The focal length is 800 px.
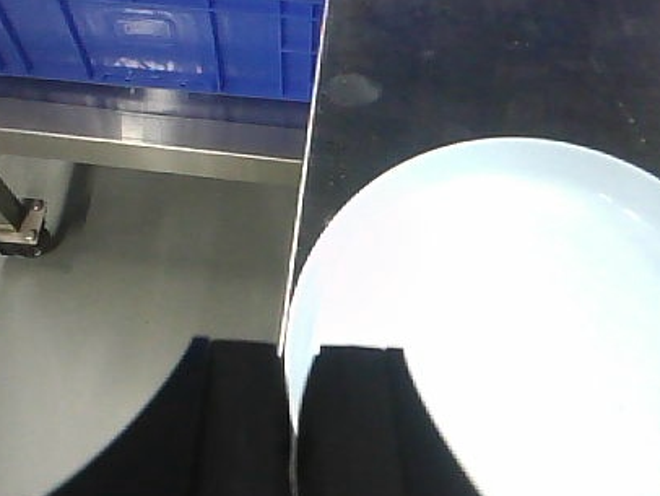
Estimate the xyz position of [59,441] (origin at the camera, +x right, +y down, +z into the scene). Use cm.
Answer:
(-38.8, 27.8, 114.9)

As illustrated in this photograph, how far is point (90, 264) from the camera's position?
1.258 m

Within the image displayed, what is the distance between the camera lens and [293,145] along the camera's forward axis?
2.711ft

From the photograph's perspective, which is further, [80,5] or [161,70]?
[161,70]

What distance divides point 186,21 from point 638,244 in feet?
1.715

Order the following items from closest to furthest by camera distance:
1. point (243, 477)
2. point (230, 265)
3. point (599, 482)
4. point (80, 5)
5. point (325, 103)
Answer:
1. point (243, 477)
2. point (599, 482)
3. point (325, 103)
4. point (80, 5)
5. point (230, 265)

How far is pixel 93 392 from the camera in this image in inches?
46.40

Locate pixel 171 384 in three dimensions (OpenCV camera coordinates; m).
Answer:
(-0.020, 0.018, 0.103)

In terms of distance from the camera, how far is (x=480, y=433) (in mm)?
307

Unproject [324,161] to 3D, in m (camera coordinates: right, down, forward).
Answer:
(-0.003, -0.038, 0.356)

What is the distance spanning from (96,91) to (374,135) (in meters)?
0.569

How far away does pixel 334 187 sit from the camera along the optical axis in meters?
0.351

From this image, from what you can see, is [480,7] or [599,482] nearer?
[599,482]

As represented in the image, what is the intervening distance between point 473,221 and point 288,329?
93 millimetres

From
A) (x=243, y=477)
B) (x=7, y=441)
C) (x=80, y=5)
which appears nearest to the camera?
(x=243, y=477)

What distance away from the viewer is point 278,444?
95mm

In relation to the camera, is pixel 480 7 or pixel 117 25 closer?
pixel 480 7

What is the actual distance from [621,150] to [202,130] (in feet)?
1.776

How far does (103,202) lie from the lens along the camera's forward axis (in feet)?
4.269

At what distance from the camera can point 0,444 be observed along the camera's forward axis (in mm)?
1145

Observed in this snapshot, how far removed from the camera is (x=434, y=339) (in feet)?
1.057

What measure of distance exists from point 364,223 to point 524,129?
3.60 inches

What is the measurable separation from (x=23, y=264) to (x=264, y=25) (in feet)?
2.333
